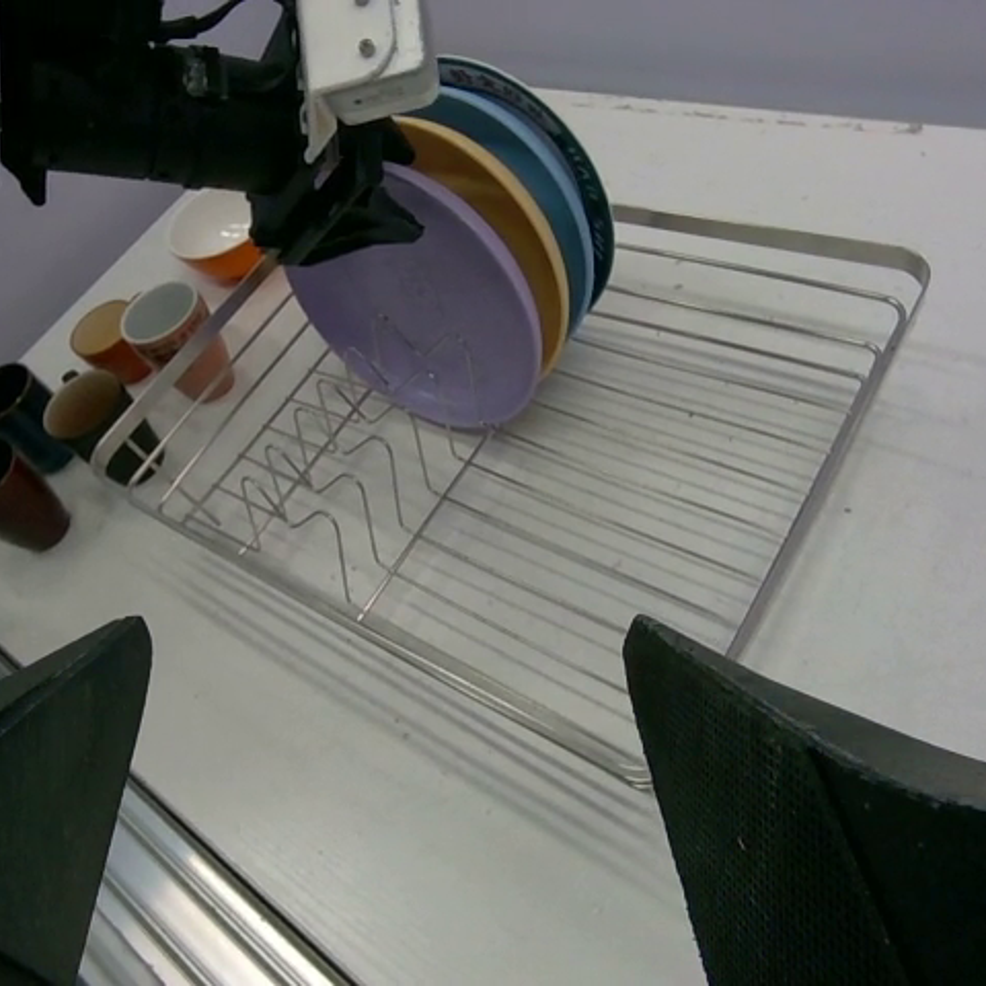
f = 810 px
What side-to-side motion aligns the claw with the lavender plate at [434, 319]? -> 3.0 centimetres right
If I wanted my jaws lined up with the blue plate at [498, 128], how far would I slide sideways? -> 6.0 centimetres right
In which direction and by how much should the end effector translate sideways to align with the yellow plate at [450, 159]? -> 3.5 centimetres right
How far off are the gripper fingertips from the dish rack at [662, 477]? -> 39.6 centimetres
